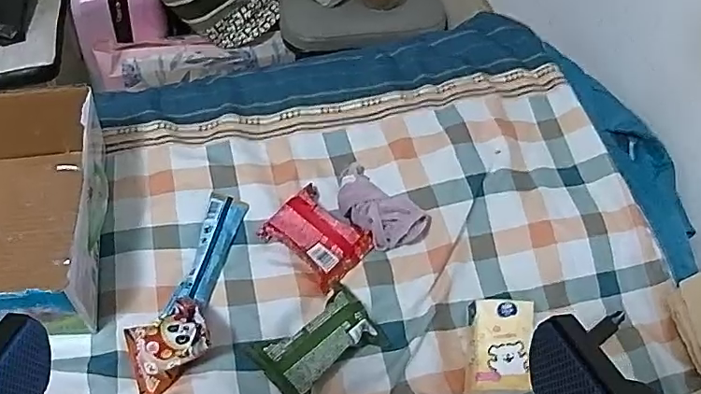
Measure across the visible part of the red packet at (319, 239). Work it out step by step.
Actual size ≈ 9.9 cm
Opposite edges: (281, 207), (352, 268)
Size in the image = √((352 - 281)² + (268 - 207)²) = 94 px
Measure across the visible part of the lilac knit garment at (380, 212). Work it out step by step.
Actual size ≈ 10.8 cm
Opposite edges: (341, 179), (416, 242)
Size in the image = √((416 - 341)² + (242 - 179)²) = 98 px
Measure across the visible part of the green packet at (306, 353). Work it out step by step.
Actual size ≈ 11.1 cm
Opposite edges: (272, 382), (364, 307)
Size in the image = √((364 - 272)² + (382 - 307)²) = 119 px
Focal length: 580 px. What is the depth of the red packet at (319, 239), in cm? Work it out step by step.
Depth = focal length × actual size / size in the image = 580 × 9.9 / 94 = 61.1 cm
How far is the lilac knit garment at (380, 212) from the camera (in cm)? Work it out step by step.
Depth = focal length × actual size / size in the image = 580 × 10.8 / 98 = 63.9 cm
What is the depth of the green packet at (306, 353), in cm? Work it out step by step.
Depth = focal length × actual size / size in the image = 580 × 11.1 / 119 = 54.1 cm
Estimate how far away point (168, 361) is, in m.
0.493
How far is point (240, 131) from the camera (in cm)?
70.8
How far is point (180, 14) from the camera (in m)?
1.341
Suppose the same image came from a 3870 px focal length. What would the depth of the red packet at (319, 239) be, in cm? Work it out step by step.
Depth = focal length × actual size / size in the image = 3870 × 9.9 / 94 = 407.6 cm
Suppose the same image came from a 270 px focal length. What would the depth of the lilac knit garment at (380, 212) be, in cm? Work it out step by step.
Depth = focal length × actual size / size in the image = 270 × 10.8 / 98 = 29.8 cm
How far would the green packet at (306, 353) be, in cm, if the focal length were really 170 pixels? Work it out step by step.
Depth = focal length × actual size / size in the image = 170 × 11.1 / 119 = 15.9 cm
